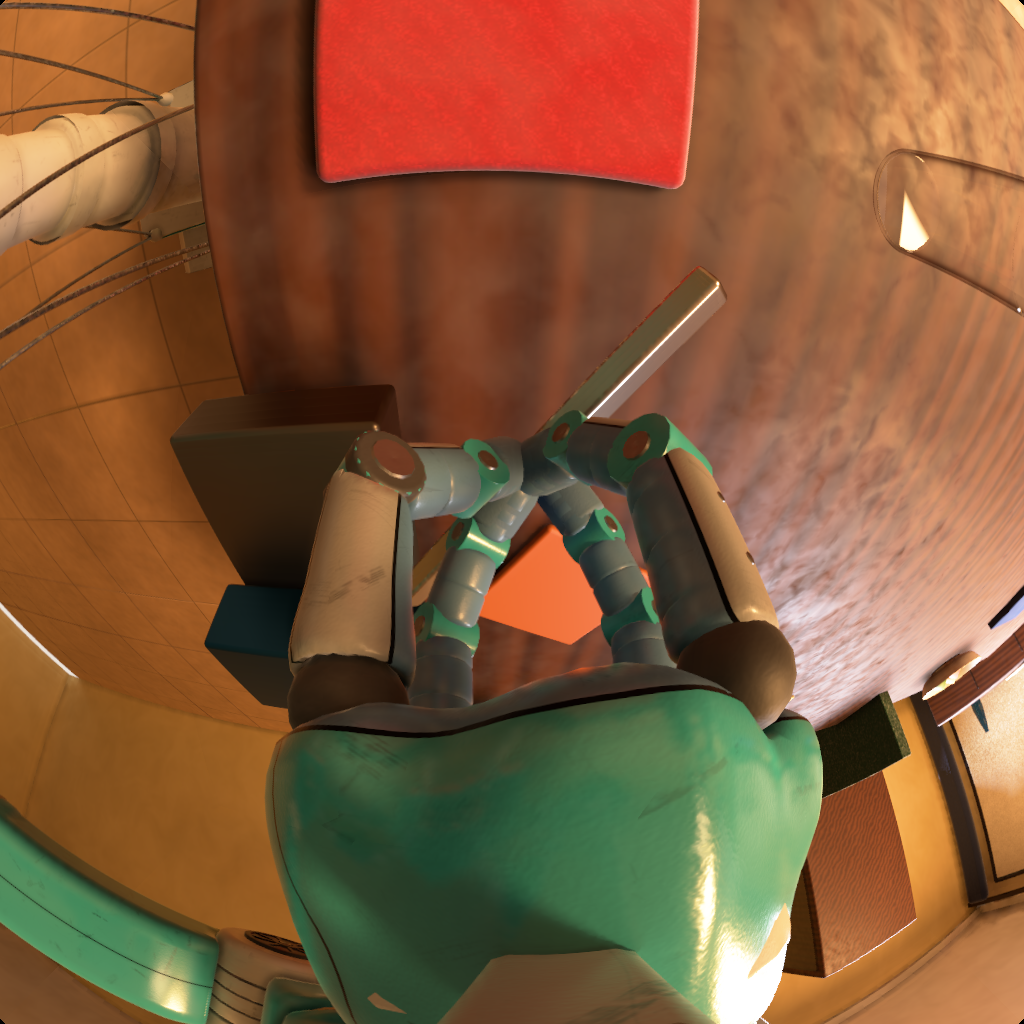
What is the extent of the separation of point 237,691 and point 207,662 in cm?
42.3

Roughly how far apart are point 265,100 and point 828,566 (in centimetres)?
61.1

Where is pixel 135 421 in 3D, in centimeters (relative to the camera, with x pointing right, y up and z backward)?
(-123.2, 29.6, -102.2)

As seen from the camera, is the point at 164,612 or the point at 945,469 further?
the point at 164,612

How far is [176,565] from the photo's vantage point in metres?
1.51

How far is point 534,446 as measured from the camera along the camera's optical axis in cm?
10.6

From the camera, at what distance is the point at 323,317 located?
0.695 ft

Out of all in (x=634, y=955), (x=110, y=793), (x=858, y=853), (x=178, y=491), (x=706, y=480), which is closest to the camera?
(x=634, y=955)

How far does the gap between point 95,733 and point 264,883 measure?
244.6 centimetres

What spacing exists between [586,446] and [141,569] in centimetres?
230.8

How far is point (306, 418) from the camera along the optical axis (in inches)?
7.64

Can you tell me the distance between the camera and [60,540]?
138.1 centimetres

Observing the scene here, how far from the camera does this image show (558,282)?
20.7 centimetres

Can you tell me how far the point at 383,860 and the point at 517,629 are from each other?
413 mm

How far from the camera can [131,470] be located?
1.15 metres

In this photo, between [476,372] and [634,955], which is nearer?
[634,955]

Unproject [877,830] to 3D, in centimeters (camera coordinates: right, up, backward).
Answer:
(247.8, -216.0, -160.5)

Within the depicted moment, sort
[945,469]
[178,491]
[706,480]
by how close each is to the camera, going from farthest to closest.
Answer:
[178,491]
[945,469]
[706,480]

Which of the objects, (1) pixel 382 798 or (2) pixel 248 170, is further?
(2) pixel 248 170

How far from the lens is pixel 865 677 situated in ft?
2.35

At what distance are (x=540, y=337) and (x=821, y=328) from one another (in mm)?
189

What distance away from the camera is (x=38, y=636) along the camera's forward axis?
2261 mm

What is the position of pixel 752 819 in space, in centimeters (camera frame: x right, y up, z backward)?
(2.1, -2.7, -2.7)
